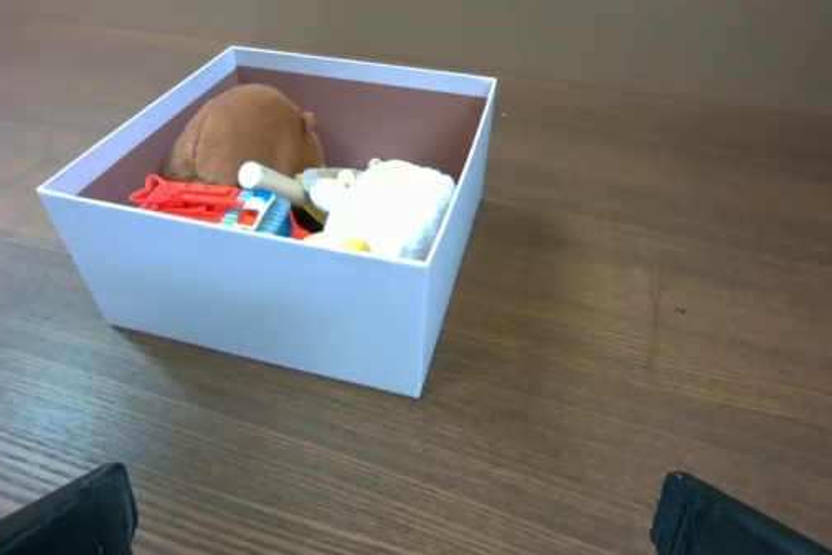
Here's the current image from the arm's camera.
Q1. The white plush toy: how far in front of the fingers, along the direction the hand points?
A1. 21.0 cm

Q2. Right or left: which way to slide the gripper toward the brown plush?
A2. left

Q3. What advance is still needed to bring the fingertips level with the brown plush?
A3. 26.3 cm

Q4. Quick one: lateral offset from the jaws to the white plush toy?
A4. 1.0 cm to the left

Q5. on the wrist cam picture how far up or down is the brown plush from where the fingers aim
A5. 3.0 cm up

